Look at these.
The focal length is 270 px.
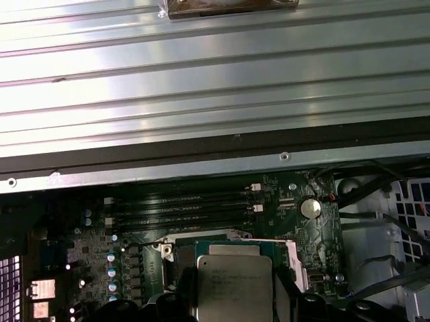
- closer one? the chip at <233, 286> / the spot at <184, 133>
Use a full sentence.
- Of the chip at <233, 286> and the spot at <184, 133>, the one in front from the camera's view is the chip at <233, 286>.
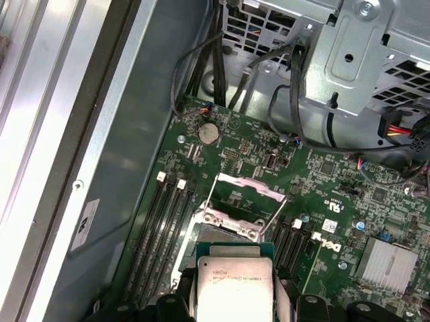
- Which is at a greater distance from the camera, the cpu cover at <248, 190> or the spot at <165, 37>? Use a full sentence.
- Out of the cpu cover at <248, 190> and the spot at <165, 37>, the one further from the camera is the cpu cover at <248, 190>.
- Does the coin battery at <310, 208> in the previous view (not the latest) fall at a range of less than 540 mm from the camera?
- Yes.
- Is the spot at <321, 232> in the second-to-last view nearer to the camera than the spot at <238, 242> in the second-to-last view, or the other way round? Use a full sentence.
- The nearer to the camera, of the spot at <238, 242> in the second-to-last view and the spot at <321, 232> in the second-to-last view, is the spot at <238, 242> in the second-to-last view.
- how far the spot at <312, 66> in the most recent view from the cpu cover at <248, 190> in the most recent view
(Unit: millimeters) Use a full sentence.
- A straight line from the spot at <312, 66> in the most recent view to the cpu cover at <248, 190> in the most recent view would be 129 mm long.
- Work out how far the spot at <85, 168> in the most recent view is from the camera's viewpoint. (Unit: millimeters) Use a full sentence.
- The estimated depth of the spot at <85, 168> in the most recent view from the camera is 117 mm.
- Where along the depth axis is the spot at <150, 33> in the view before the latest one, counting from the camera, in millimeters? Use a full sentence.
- Along the camera's viewing axis, the spot at <150, 33> in the view before the latest one is 321 mm out.
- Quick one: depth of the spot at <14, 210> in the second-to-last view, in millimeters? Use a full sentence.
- The camera is separated from the spot at <14, 210> in the second-to-last view by 205 mm.
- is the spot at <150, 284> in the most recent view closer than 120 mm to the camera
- No.
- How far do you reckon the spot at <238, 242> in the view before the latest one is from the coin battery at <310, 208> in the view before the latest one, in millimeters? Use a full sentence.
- The estimated distance from the coin battery at <310, 208> in the view before the latest one to the spot at <238, 242> in the view before the latest one is 136 mm.
